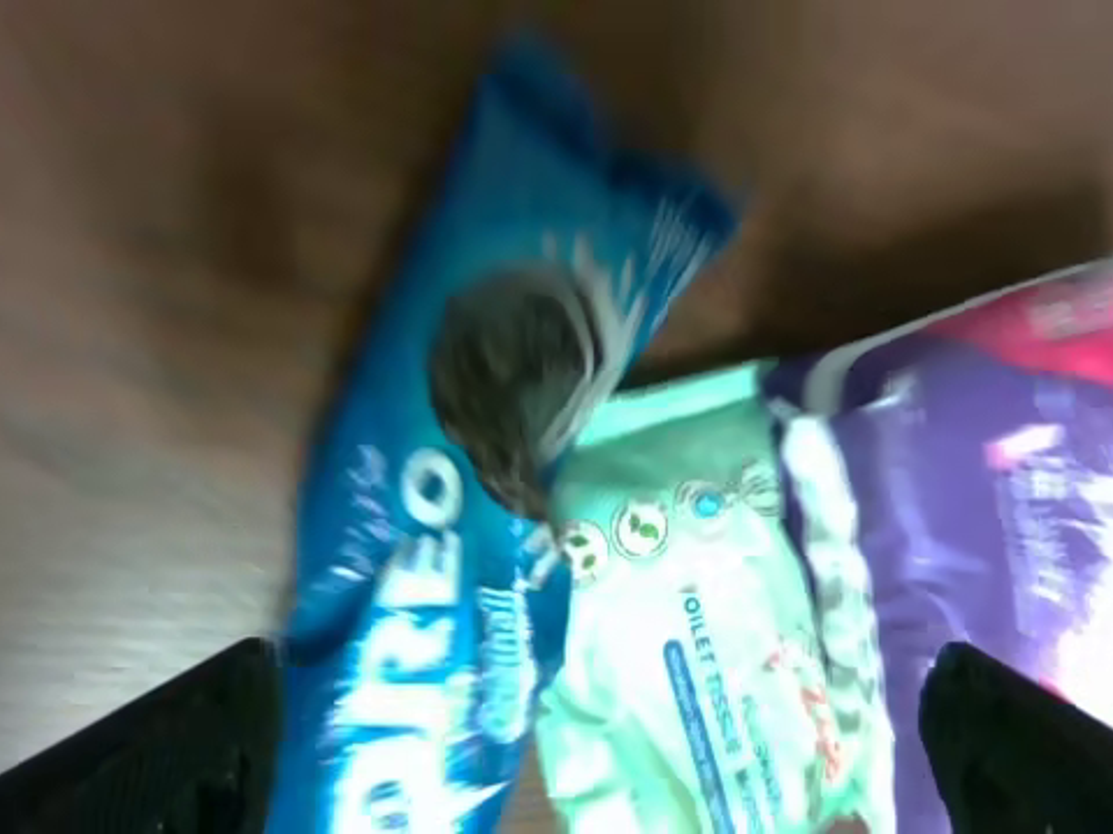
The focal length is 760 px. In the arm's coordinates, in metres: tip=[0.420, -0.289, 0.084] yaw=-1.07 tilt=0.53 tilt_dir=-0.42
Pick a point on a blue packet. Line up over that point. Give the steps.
Blue packet: pixel (571, 232)
Where the gripper would land: (480, 566)
Error right in the picture ≈ 0.020 m
Error up in the picture ≈ 0.061 m
Picture right, in the arm's axes = (cos(yaw), sin(yaw)) = (cos(-1.07), sin(-1.07)) = (0.480, -0.877)
Picture up, in the arm's axes = (-sin(yaw), cos(yaw)) = (0.877, 0.480)
Move = error right * picture right + error up * picture up = 0.020 * (0.480, -0.877) + 0.061 * (0.877, 0.480) = (0.063, 0.012) m
New position = tip + move = (0.420, -0.289) + (0.063, 0.012) = (0.483, -0.277) m
Distance to move = sqrt(0.063^2 + 0.012^2) = 0.064 m
Lined up to begin with (within 0.02 m)? 0.064 >= 0.02, so no
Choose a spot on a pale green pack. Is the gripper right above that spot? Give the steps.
Pale green pack: pixel (715, 730)
Where the gripper would land: (480, 566)
Error right in the picture ≈ 0.055 m
Error up in the picture ≈ -0.047 m
Picture right, in the arm's axes = (cos(yaw), sin(yaw)) = (cos(-1.07), sin(-1.07)) = (0.480, -0.877)
Picture up, in the arm's axes = (-sin(yaw), cos(yaw)) = (0.877, 0.480)
Move = error right * picture right + error up * picture up = 0.055 * (0.480, -0.877) + (-0.047) * (0.877, 0.480) = (-0.015, -0.071) m
New position = tip + move = (0.420, -0.289) + (-0.015, -0.071) = (0.405, -0.360) m
Distance to move = sqrt((-0.015)^2 + (-0.071)^2) = 0.073 m
Lined up (within 0.02 m)? 0.073 >= 0.02, so no
